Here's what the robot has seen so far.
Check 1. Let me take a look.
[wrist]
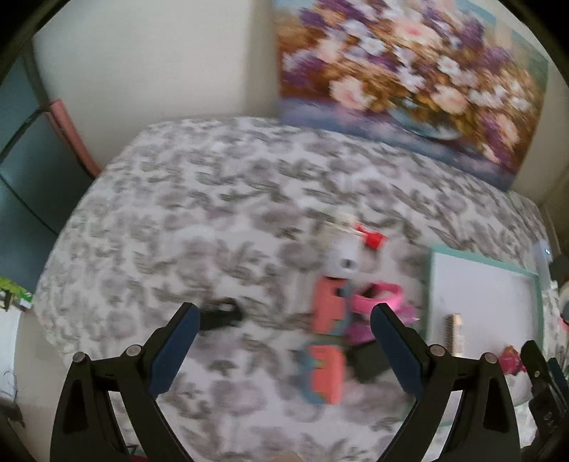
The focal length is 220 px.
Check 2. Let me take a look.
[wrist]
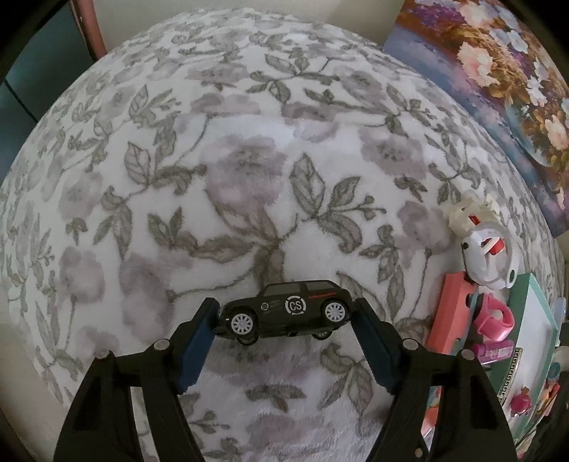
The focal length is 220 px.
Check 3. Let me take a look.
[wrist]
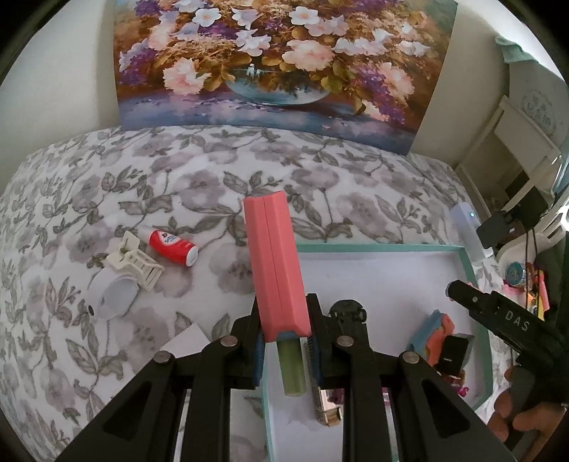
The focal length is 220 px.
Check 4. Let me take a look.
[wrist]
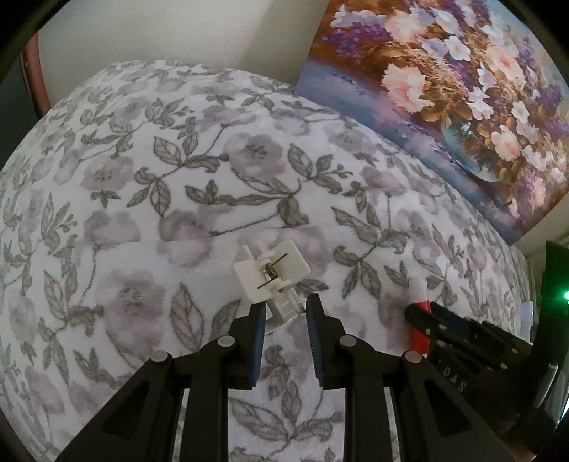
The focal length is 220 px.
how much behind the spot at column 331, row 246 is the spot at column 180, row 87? approx. 5.4 centimeters
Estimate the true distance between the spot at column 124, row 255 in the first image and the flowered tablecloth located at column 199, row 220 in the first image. approx. 16.0 centimeters
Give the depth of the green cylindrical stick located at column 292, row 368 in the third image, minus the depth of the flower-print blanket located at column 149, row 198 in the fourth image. -8.2 centimeters
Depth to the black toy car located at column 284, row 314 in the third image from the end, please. approx. 9.6 centimeters
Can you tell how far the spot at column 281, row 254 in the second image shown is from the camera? approx. 14.2 centimeters
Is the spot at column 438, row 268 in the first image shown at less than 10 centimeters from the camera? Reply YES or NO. NO
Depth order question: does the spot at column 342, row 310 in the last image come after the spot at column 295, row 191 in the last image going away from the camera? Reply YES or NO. NO
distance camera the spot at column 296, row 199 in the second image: approx. 15.2 centimeters
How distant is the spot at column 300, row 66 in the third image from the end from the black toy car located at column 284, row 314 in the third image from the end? approx. 26.3 centimeters
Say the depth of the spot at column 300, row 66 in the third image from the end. approx. 19.5 centimeters
